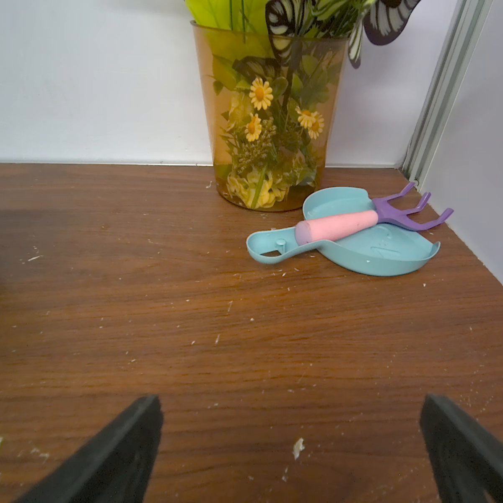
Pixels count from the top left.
How far should the end effector advance along its axis to be level with the pink-handled purple rake seen at (344, 224) in centimetres? No need to be exact. Use a full sentence.
Counting only the direction the gripper points, the pink-handled purple rake seen at (344, 224) is ahead of the jaw tips by 21 cm.
